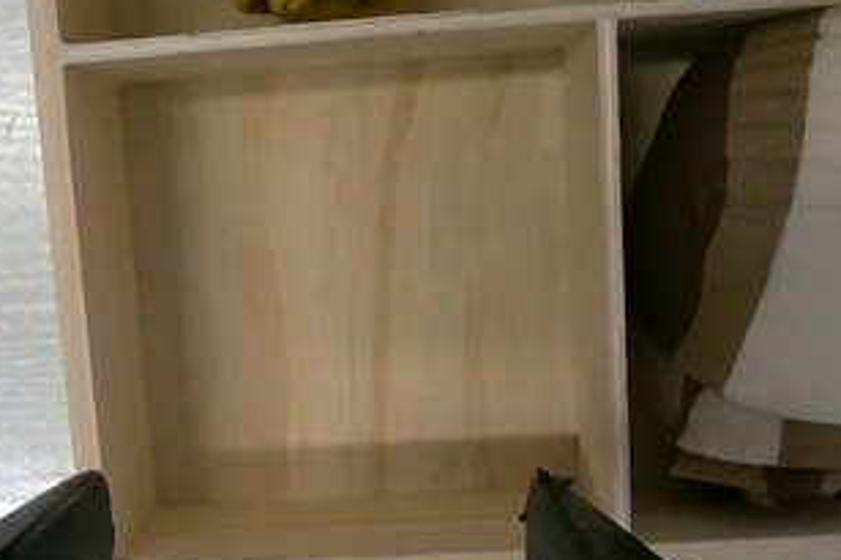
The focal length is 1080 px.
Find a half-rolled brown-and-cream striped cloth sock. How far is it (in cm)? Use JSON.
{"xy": [801, 187], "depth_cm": 20.5}
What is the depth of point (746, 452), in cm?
21.6
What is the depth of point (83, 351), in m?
0.220
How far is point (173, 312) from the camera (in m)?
0.264
